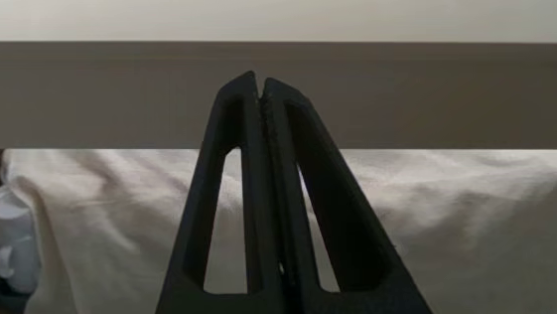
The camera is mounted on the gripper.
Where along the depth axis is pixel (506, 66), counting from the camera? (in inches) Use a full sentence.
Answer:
Seen from the camera, pixel (506, 66) lies at a depth of 16.6 inches.
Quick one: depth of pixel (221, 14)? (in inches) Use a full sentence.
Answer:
The distance between the lens and pixel (221, 14) is 16.2 inches.
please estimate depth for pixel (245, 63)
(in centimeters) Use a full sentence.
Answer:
The depth of pixel (245, 63) is 40.4 centimeters.
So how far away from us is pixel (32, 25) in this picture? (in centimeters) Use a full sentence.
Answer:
The camera is separated from pixel (32, 25) by 39.2 centimeters.
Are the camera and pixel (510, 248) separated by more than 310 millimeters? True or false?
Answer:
True
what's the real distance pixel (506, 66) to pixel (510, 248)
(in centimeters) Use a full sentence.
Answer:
The 3D distance between pixel (506, 66) and pixel (510, 248) comes to 37.2 centimeters.
